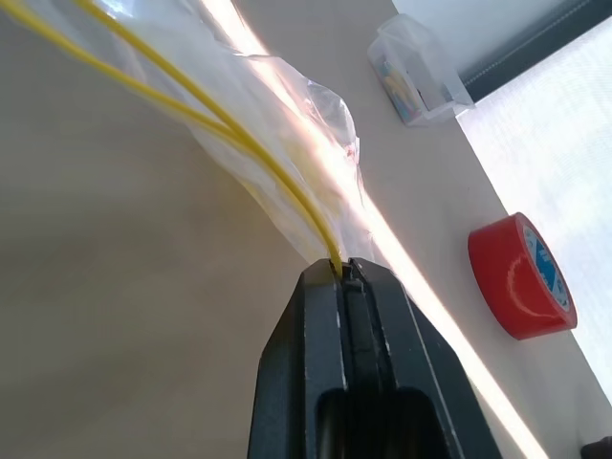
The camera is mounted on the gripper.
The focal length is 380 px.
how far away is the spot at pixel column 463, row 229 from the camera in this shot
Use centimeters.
35.6

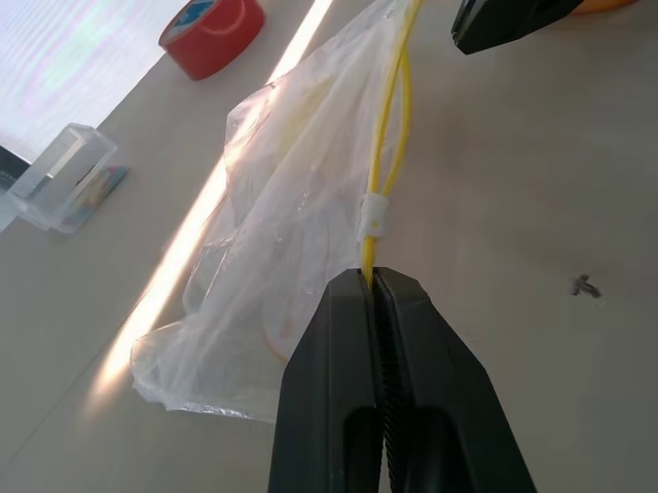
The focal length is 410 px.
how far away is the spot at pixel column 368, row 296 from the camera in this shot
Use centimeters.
8.2

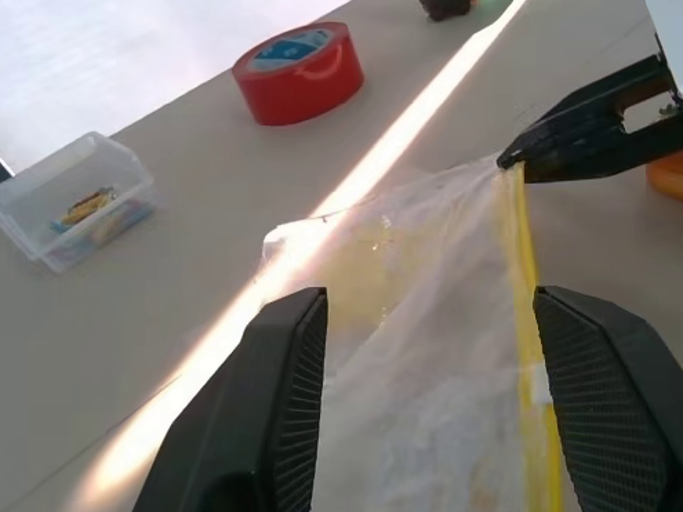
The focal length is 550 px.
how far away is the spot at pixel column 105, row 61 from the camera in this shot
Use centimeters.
74.7

